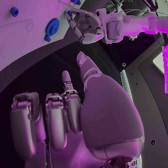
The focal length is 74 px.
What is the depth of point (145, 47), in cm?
214.9
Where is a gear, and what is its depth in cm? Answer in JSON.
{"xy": [51, 26], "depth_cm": 21.6}
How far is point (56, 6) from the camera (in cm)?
17.0
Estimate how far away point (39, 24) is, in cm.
17.1
